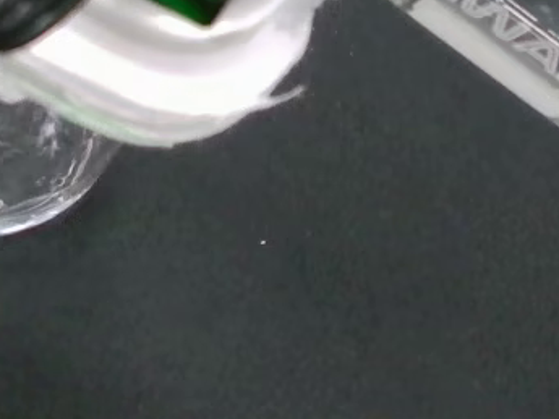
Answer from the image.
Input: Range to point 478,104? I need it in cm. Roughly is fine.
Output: 31 cm.
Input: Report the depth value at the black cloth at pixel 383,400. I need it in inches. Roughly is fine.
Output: 10 in.
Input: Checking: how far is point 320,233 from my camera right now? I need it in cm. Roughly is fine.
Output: 26 cm.
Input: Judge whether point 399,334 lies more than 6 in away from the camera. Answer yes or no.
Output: Yes.
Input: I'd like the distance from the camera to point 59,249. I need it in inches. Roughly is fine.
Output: 9 in.
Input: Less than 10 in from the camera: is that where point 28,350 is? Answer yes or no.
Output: Yes.
